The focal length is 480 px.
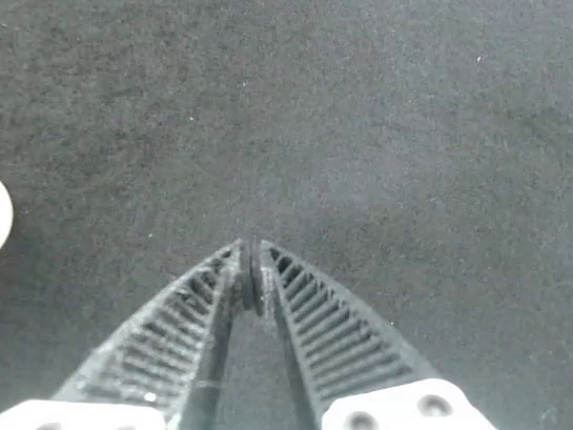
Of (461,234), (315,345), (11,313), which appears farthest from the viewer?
(461,234)

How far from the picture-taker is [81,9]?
0.17 meters

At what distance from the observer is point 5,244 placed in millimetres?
160

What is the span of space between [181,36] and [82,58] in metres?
0.04

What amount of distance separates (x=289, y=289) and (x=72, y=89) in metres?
0.11

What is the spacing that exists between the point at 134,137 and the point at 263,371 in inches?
3.68

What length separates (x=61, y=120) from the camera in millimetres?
167

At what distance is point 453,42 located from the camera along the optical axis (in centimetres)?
19.1

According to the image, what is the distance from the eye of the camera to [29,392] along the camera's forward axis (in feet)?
0.51

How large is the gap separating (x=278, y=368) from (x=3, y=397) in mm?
88

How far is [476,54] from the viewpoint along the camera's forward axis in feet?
0.63

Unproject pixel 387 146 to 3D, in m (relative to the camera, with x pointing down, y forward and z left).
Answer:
(-0.026, 0.182, -0.039)

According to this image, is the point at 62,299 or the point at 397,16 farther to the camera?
the point at 397,16

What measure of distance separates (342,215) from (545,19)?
123mm

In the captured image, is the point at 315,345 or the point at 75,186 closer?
the point at 315,345

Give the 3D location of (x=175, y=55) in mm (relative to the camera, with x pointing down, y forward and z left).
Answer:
(-59, 175, 41)

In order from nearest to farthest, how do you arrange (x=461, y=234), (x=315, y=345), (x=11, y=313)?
(x=315, y=345)
(x=11, y=313)
(x=461, y=234)

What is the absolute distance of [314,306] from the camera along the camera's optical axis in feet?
0.36

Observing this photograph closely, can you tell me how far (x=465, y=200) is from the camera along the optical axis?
0.18 metres

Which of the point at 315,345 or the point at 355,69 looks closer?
the point at 315,345

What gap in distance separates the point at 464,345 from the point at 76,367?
0.13 meters

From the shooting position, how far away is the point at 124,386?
8.8cm

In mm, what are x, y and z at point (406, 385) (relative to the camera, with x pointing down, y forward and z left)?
(30, 86, -21)
